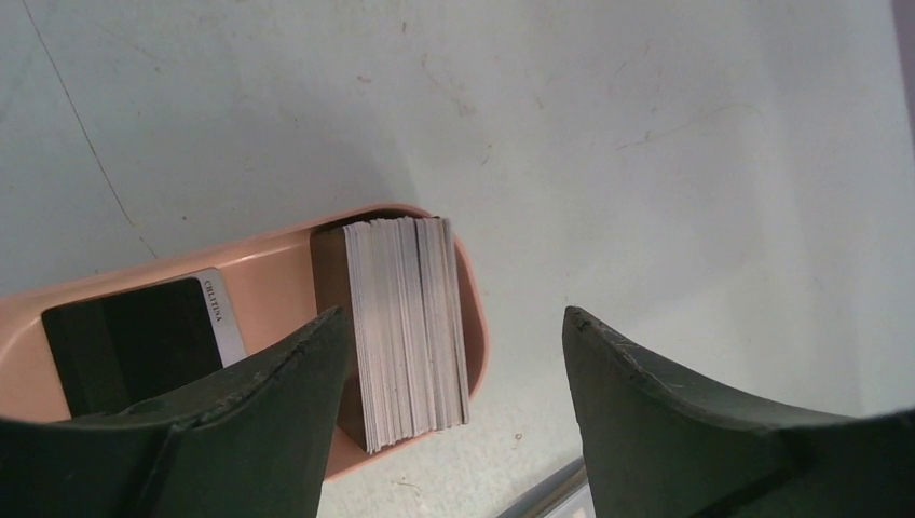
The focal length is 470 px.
Left/right offset of the salmon-pink card holder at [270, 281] with respect to the end effector? In m, please. A rough figure will do.
Answer: 0.08 to the left
How far laterally do the gripper fingers have to travel to be aligned with the black card? In m, please. A rough figure will do.
Answer: 0.13 to the left
How far does the arm still need to advance before the fingertips are even with the salmon-pink card holder? In m, please. A rough figure will do. Digits only.
Answer: 0.04
How far into the scene is the black card, counting from the camera? In m, please. A rough figure will do. Digits only.
Answer: 0.18
